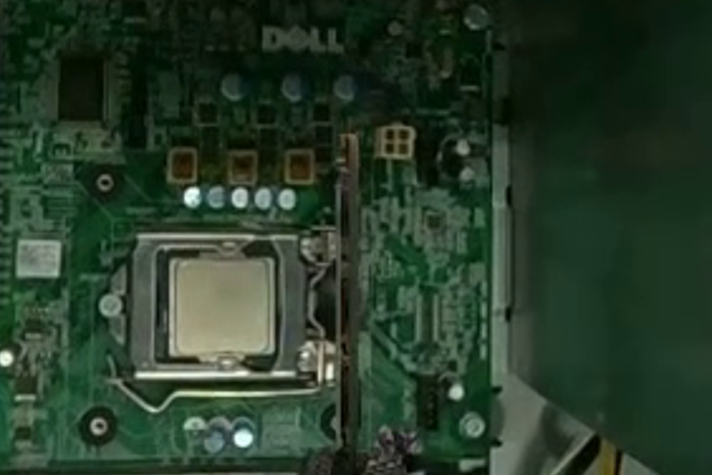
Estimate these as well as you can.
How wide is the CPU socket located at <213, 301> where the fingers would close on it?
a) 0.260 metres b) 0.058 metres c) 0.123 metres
b) 0.058 metres
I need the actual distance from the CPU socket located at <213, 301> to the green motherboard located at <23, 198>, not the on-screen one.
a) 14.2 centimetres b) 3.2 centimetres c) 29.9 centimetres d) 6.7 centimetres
d) 6.7 centimetres
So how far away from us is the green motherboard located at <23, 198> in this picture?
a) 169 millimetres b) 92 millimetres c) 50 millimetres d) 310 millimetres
d) 310 millimetres
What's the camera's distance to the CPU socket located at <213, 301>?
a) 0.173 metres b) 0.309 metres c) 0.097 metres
b) 0.309 metres
